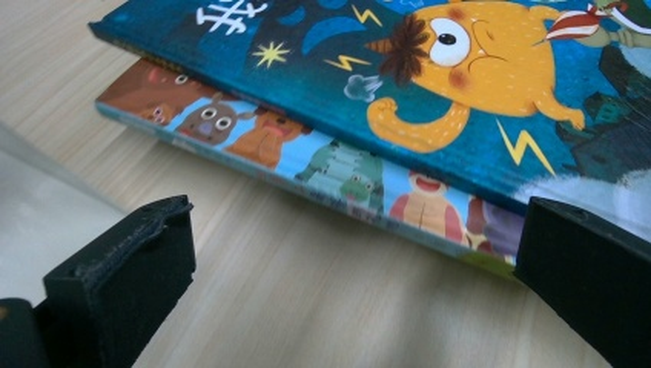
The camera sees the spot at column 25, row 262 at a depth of 15 centimeters.
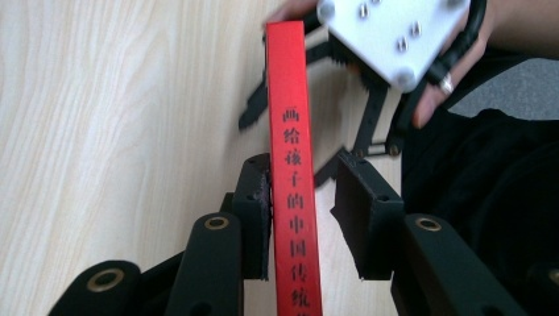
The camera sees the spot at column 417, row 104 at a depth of 18 centimeters.
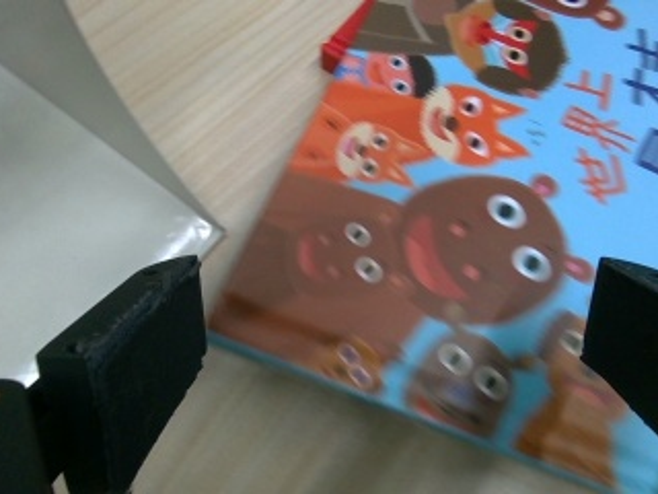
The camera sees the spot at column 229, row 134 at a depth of 17 centimeters.
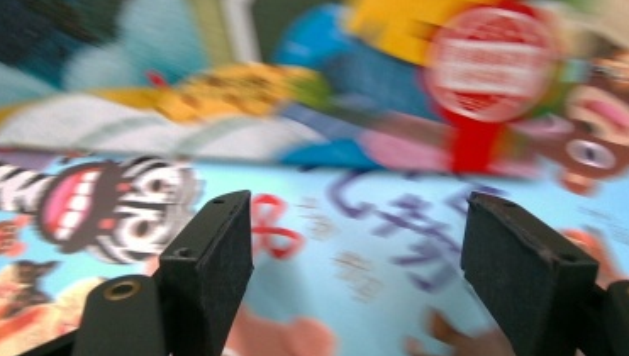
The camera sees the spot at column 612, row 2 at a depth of 23 centimeters.
